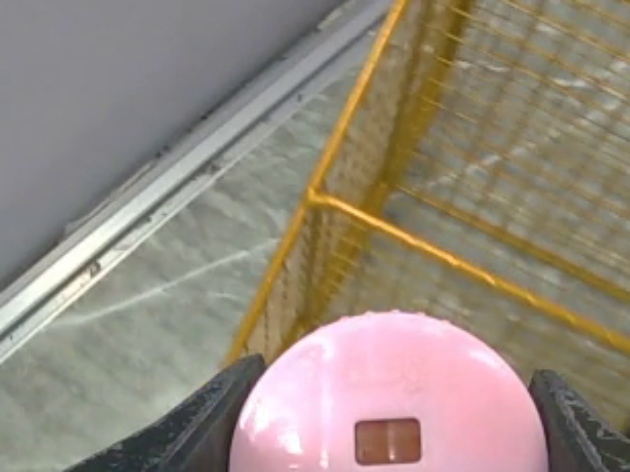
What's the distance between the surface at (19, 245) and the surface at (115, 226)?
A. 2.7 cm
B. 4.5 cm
B
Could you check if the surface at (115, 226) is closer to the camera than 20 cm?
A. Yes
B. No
B
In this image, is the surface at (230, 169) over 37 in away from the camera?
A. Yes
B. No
B
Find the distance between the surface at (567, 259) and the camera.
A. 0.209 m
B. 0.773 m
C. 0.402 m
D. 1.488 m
C
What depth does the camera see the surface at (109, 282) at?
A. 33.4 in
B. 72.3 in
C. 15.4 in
C
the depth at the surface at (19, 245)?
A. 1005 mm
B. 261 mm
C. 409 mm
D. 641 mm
C
